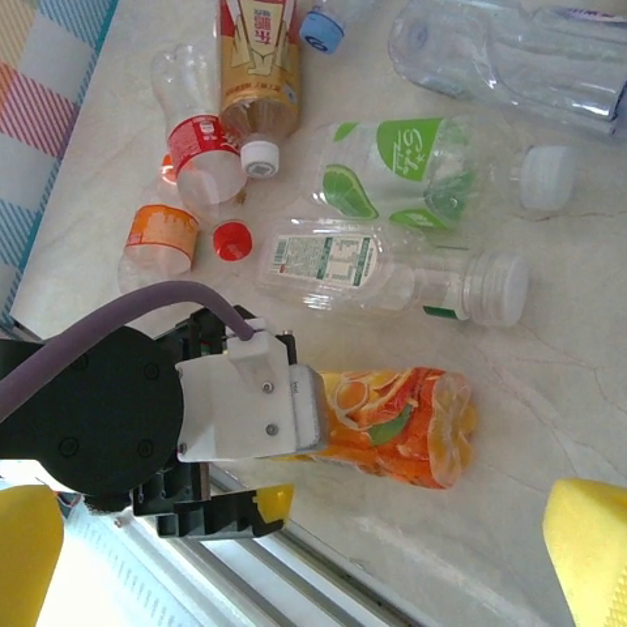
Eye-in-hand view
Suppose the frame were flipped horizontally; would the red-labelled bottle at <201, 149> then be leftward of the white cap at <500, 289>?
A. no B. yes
A

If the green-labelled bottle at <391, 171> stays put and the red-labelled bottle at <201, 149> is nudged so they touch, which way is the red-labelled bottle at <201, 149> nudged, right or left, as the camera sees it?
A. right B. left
A

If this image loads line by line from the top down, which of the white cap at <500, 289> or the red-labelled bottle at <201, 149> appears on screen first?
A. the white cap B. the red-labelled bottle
B

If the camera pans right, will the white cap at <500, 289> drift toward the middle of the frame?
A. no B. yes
B

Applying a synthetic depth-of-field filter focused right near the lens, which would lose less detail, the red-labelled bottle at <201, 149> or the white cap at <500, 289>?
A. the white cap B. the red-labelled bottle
A

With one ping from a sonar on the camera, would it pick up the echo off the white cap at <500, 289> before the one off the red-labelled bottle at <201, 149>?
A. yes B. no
A

